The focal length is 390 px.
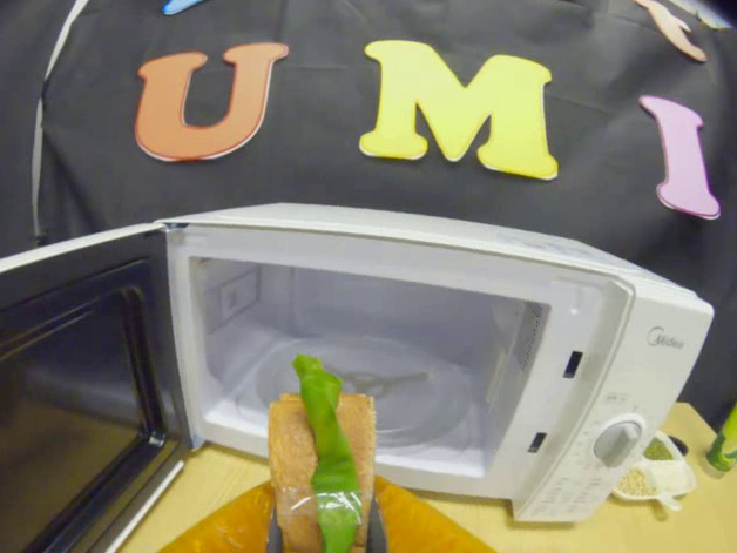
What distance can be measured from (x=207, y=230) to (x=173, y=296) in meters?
0.071

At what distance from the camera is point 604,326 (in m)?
0.217

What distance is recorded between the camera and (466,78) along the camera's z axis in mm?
586

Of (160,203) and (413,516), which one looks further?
(160,203)

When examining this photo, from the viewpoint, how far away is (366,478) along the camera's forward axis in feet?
0.347

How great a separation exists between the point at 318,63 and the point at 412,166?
27.7 cm

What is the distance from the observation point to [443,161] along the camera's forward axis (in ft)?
2.019

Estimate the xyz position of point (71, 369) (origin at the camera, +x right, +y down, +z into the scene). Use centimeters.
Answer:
(-18.0, 5.8, 16.9)

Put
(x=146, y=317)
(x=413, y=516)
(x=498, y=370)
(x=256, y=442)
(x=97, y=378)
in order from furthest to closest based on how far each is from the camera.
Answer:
(x=498, y=370)
(x=256, y=442)
(x=146, y=317)
(x=97, y=378)
(x=413, y=516)

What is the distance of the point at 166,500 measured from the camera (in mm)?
238

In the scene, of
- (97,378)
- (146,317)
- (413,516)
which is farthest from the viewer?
(146,317)

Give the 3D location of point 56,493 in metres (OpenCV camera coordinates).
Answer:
(-0.195, 0.150, 0.134)

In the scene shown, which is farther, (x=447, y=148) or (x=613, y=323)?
(x=447, y=148)

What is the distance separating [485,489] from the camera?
27.7 centimetres

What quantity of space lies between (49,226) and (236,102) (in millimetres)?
462

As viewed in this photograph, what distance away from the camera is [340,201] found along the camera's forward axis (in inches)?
24.76

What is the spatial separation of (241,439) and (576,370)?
0.996 feet

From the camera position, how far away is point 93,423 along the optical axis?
0.616ft

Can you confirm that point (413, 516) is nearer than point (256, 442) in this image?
Yes

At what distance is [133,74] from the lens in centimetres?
49.9

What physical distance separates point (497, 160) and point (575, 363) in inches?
18.79

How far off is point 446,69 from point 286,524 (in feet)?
2.426

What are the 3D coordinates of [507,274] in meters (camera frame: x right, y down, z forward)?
(0.091, -0.004, 0.233)
